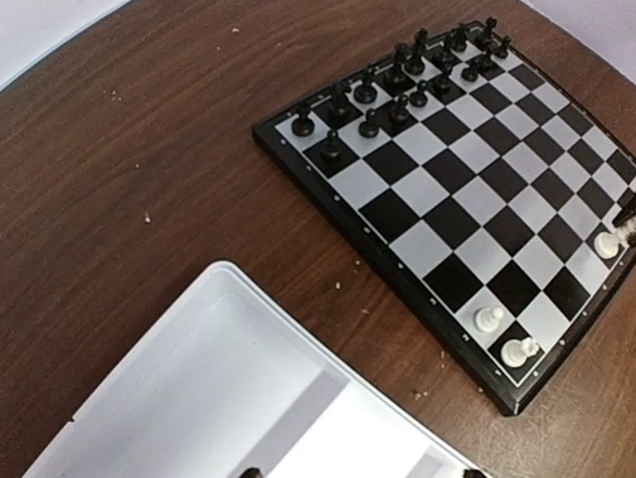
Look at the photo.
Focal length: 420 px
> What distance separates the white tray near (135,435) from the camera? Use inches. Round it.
Roughly 9 in
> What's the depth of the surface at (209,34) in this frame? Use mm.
Roughly 398 mm
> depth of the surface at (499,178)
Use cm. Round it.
Roughly 31 cm
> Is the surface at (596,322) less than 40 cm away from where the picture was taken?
Yes
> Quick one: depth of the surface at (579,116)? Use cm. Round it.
Roughly 34 cm
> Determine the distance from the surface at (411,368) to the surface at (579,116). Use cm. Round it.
Roughly 29 cm
